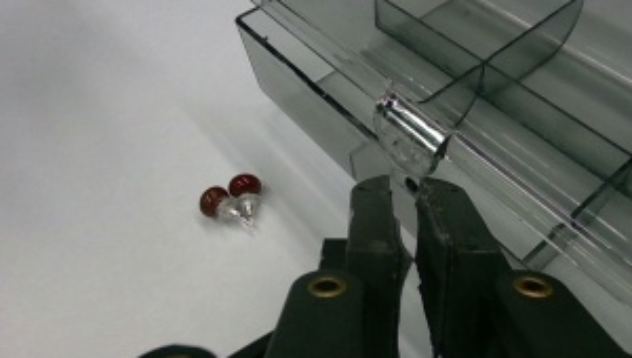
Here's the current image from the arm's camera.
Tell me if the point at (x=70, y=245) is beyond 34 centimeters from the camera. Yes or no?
No.
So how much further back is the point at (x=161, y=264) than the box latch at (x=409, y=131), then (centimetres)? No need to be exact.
6
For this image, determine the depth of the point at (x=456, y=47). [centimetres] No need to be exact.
17
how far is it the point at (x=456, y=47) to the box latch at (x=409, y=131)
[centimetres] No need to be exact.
8
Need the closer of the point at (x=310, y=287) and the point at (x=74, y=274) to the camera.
point at (x=310, y=287)
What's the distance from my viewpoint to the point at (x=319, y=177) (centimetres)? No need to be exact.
17
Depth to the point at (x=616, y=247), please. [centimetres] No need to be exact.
14
